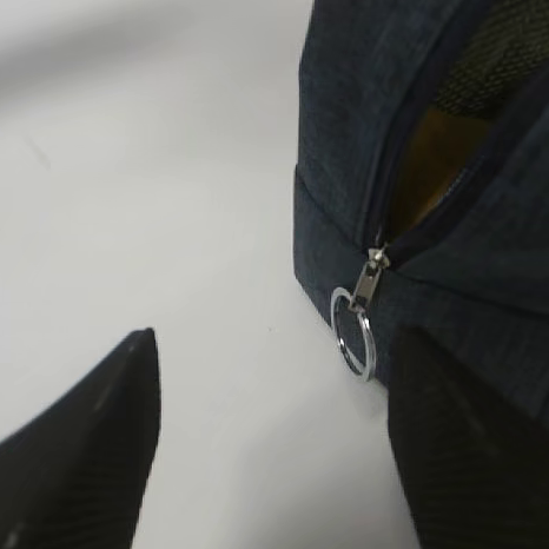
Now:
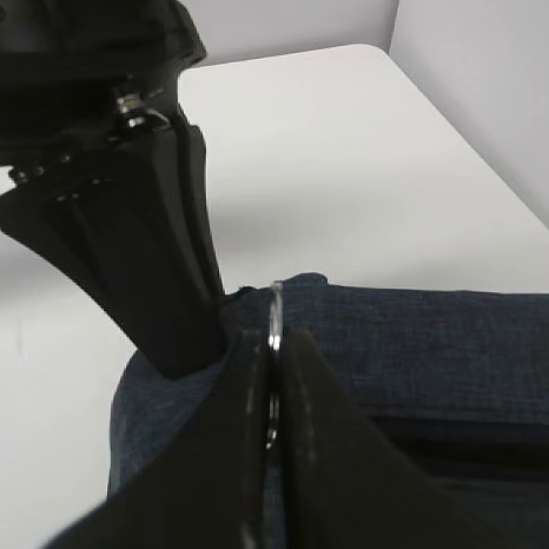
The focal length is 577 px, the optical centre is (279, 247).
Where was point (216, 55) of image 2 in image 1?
out of view
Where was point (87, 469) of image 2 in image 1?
[220, 256]
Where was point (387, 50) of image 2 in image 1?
out of view
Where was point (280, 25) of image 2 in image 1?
out of view
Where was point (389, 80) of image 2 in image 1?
out of view
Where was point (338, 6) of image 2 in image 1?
out of view
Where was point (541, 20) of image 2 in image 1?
out of view
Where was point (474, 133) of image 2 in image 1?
out of view
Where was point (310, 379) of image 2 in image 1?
on the gripper
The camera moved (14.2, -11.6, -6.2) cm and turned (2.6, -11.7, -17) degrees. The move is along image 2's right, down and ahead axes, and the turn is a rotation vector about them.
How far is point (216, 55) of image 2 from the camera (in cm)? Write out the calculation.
Match in image 1: out of view, so can't triangulate
Depth by eye ~ 68.6 cm
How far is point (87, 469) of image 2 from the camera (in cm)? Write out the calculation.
Match in image 1: (220, 256)
Lens distortion: small
Corrected for the turn = (220, 256) rotated by (-2.6, 11.7, 17) degrees = (333, 282)
Parallax in x = 333 - 87 = 246 px
Pixels from centre = 333 - 279 = 54 px
Depth = (focal length * move right - pixels from centre * move ahead) / parallax = (577 * 14.2 - 54 * (-6.2)) / 246 = (8193.4 - (-334.8)) / 246 = 8528.2 / 246 = 34.7 cm
